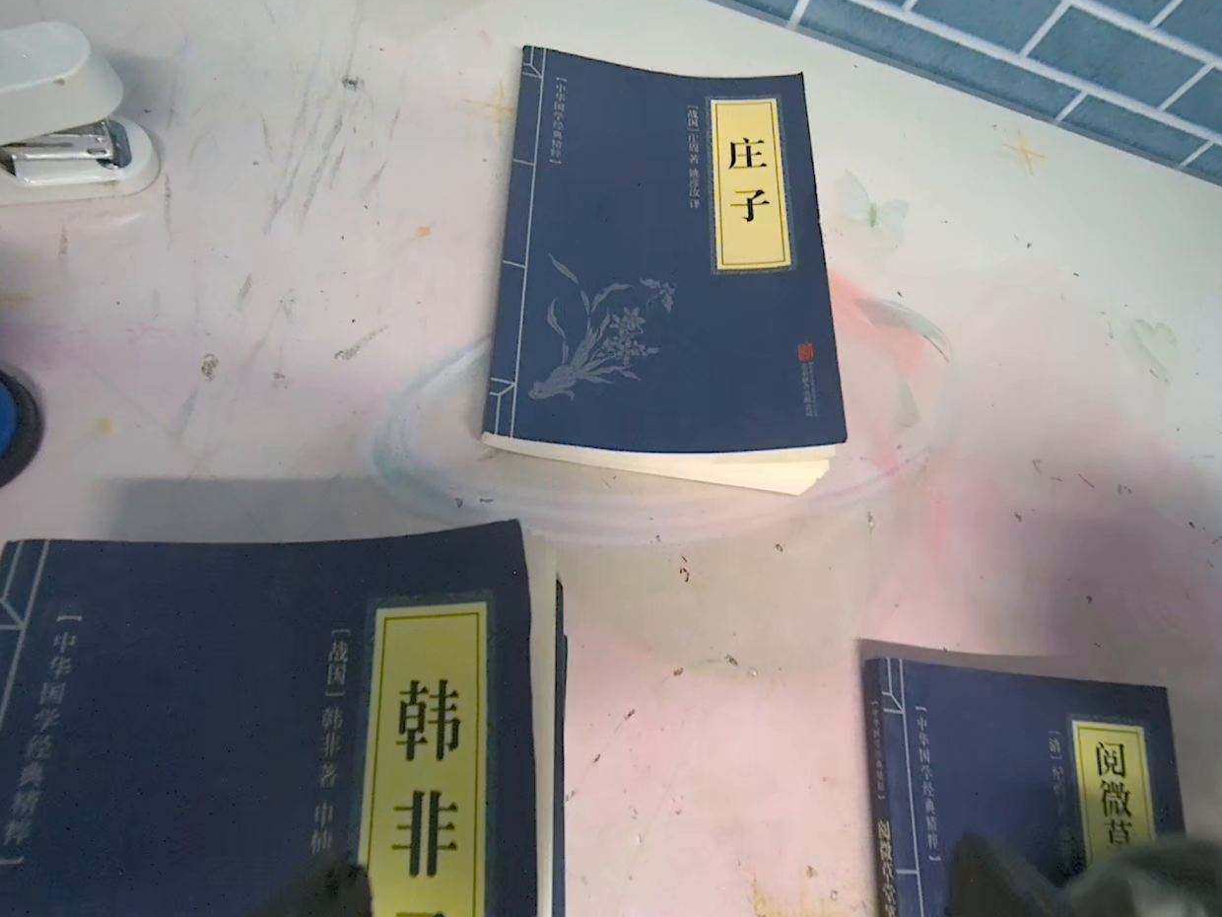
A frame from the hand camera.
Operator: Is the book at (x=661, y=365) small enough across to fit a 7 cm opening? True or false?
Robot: false
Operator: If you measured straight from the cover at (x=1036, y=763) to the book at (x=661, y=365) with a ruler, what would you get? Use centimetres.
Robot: 20.4 cm
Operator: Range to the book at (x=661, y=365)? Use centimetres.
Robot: 25.1 cm
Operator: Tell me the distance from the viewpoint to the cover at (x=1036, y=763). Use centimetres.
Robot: 25.7 cm
